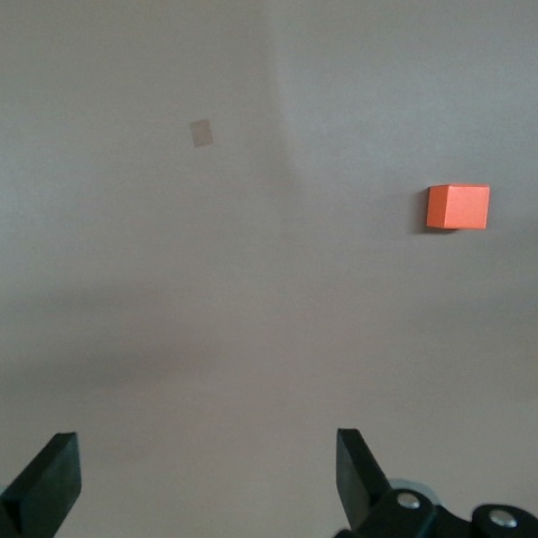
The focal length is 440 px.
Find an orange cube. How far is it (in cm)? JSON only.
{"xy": [456, 204], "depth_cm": 49.1}
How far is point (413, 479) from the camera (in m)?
0.594
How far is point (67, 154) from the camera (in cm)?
51.7
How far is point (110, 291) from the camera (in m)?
0.545
